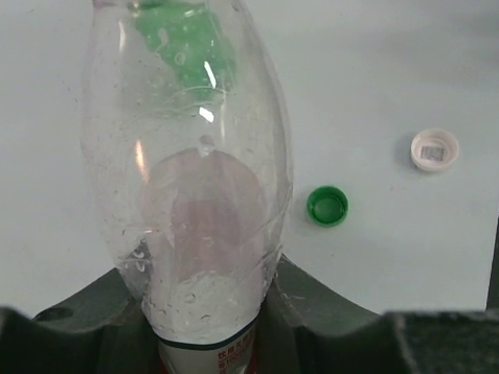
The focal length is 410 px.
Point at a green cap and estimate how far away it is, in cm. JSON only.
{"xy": [326, 204], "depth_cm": 31.2}
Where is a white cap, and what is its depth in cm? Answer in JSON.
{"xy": [435, 147], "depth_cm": 29.9}
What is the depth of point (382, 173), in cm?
30.8
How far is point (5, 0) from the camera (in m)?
0.544
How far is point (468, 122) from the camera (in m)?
0.300
